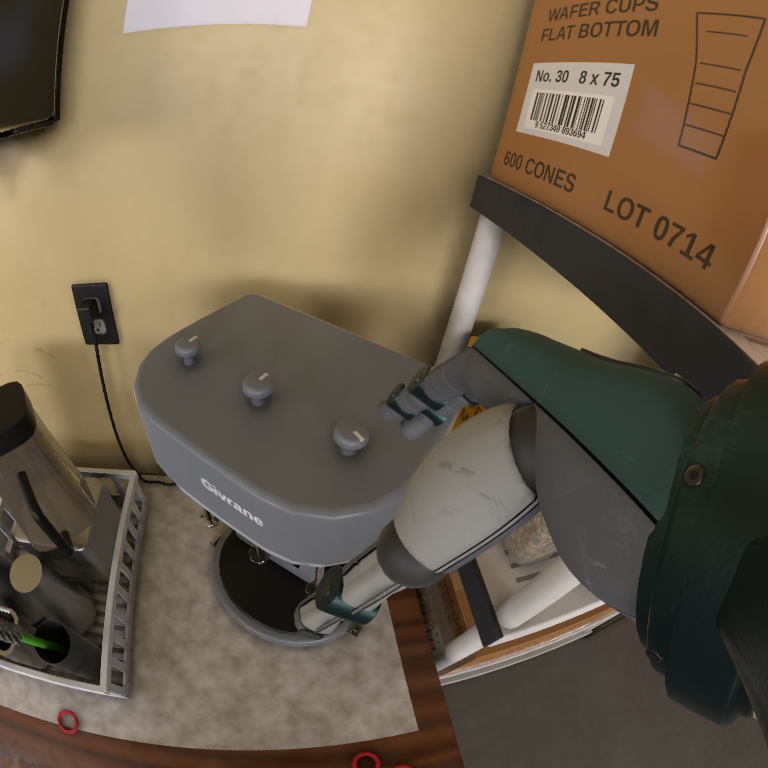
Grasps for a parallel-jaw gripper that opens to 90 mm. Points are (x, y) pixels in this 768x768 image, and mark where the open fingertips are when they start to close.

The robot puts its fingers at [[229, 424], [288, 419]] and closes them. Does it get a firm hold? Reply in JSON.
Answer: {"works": false, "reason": "misses"}

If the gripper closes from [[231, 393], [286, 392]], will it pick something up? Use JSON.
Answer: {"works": true}

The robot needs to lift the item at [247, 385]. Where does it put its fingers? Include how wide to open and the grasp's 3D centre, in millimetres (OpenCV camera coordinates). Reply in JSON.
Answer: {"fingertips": [[231, 399], [286, 396]], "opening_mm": 47, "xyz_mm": [-105, 12, 314]}

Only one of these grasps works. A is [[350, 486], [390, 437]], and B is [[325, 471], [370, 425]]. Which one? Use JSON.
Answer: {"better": "B", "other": "slips"}

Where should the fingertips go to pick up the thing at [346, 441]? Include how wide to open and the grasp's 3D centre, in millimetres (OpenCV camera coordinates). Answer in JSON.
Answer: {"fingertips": [[318, 441], [379, 452]], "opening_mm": 47, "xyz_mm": [-27, 48, 292]}

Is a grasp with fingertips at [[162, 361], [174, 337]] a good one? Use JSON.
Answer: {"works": false, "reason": "misses"}

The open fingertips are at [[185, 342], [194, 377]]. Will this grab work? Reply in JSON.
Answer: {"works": true}

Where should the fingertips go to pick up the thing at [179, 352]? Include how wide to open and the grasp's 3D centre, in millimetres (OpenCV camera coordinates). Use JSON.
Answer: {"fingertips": [[166, 363], [213, 354]], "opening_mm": 47, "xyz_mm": [-184, -24, 336]}

